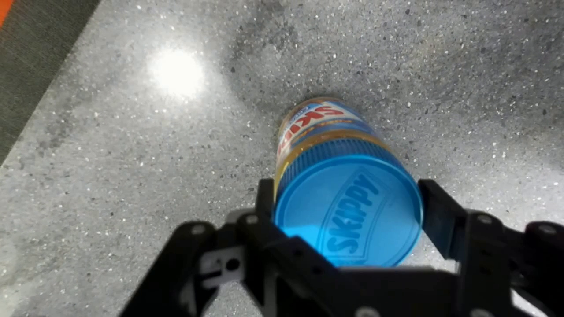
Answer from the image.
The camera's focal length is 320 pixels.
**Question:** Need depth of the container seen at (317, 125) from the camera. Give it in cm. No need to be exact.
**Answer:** Approximately 19 cm

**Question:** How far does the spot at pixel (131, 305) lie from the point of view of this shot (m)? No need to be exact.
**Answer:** Approximately 0.08 m

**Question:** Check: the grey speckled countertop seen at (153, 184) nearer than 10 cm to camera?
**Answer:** No

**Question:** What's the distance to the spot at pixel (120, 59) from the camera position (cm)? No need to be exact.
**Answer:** Approximately 25 cm

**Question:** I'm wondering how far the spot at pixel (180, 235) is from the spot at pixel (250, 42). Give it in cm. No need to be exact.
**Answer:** Approximately 18 cm

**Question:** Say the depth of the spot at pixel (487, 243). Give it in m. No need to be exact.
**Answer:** Approximately 0.10 m

